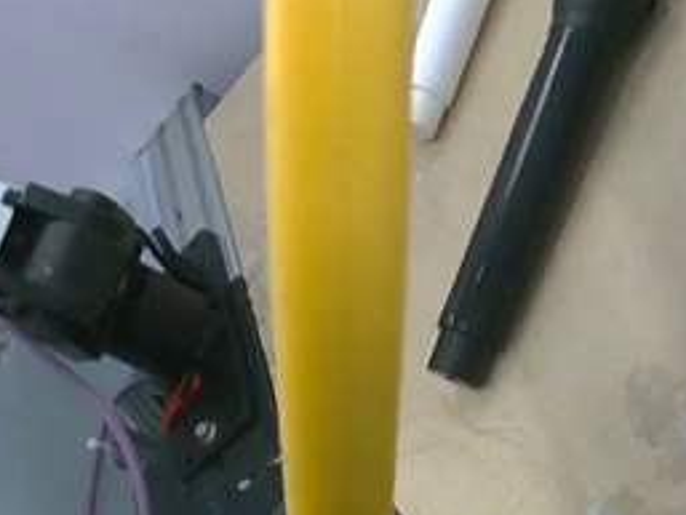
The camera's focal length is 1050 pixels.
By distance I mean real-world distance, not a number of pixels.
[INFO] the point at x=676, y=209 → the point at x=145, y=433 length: 38.9 centimeters
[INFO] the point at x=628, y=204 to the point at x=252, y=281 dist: 29.2 centimeters
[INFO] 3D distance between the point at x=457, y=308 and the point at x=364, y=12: 43.0 centimeters
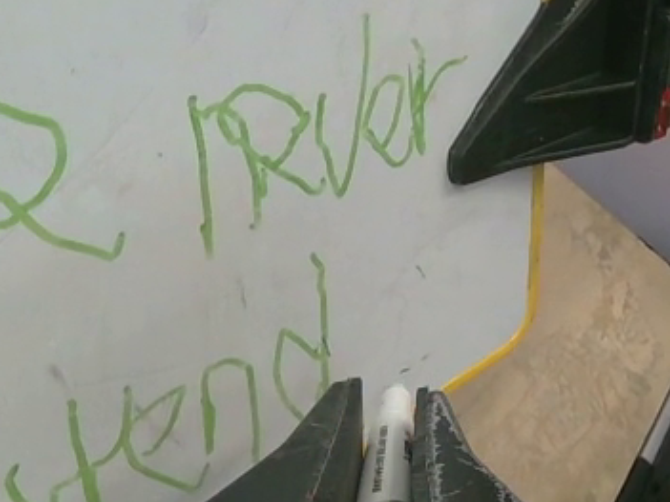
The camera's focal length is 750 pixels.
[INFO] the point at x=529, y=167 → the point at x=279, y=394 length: 13.0 centimeters
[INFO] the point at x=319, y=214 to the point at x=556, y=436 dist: 35.0 centimeters
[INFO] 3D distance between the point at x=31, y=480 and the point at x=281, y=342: 7.9 centimeters
